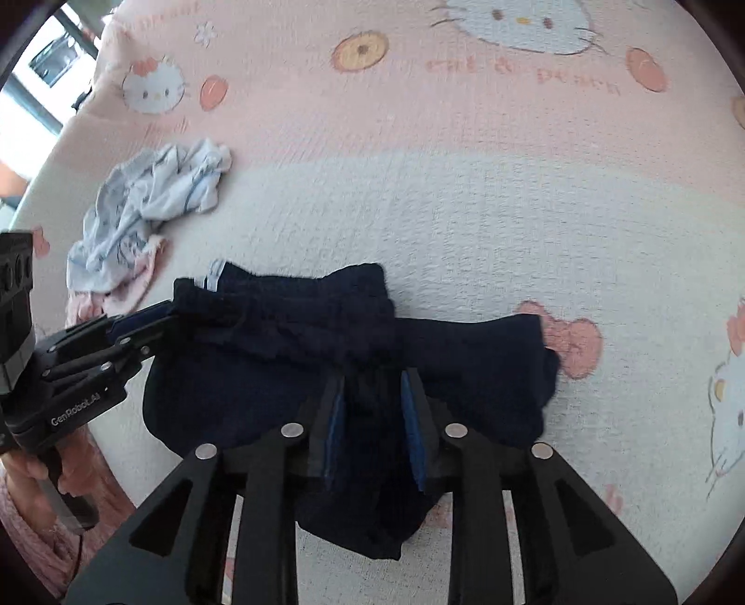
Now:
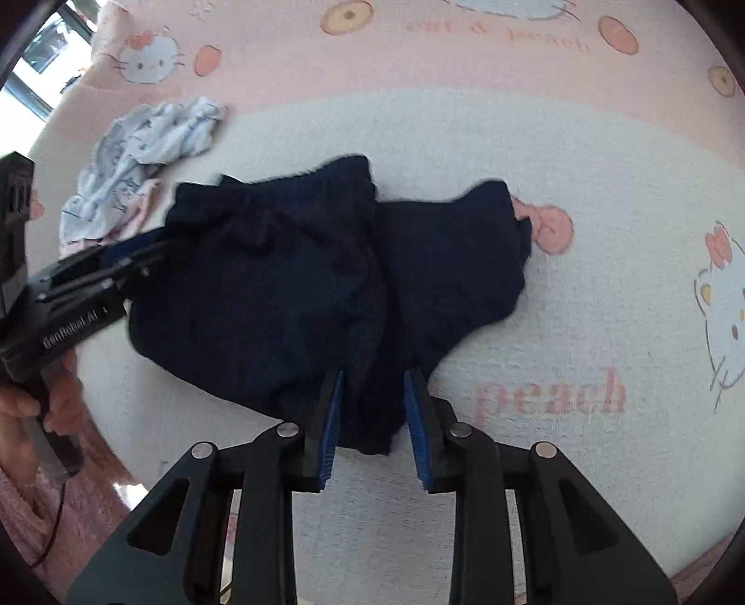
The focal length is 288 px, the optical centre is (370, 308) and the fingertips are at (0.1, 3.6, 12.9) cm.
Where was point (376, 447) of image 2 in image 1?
[386, 548]
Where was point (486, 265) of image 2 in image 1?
[508, 402]
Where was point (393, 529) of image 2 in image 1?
out of view
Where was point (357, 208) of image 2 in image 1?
[373, 335]
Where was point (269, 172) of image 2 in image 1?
[278, 253]
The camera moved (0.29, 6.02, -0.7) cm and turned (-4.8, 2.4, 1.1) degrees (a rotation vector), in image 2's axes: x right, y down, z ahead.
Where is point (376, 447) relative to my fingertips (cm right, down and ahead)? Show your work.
Same point in image 1: (386, 548)
Lens distortion: too large to triangulate
Estimated depth ≈ 13.6 cm
Right of the camera ≈ 0.3 cm
Down from the camera ≈ 7.2 cm
Offset = (right, down, depth) - fingertips = (0.3, 7.2, 13.6) - (0.1, 3.6, 12.9) = (0.2, 3.6, 0.7) cm
Is that point where the fingertips would close? no
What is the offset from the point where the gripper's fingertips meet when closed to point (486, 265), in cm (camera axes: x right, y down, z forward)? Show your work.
Same point in image 1: (508, 402)
Lens distortion: too large to triangulate
Estimated depth ≈ 14.5 cm
Right of the camera ≈ 6.3 cm
Down from the camera ≈ -2.3 cm
Offset = (right, down, depth) - fingertips = (6.3, -2.3, 14.5) - (0.1, 3.6, 12.9) = (6.2, -5.9, 1.6) cm
Is that point where the fingertips would close? no
